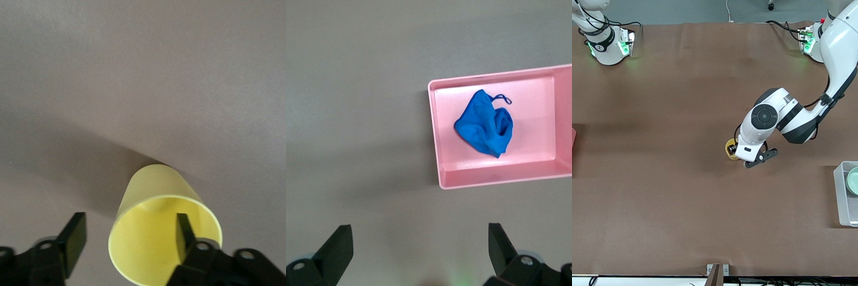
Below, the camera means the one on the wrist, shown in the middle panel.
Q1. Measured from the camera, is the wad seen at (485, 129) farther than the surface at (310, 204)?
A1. No.

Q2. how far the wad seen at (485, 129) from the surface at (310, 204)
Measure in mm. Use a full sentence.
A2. In the real scene, the wad seen at (485, 129) and the surface at (310, 204) are separated by 515 millimeters, point to point.

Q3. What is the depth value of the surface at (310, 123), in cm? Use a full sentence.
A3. The range from the camera to the surface at (310, 123) is 60.8 centimeters.

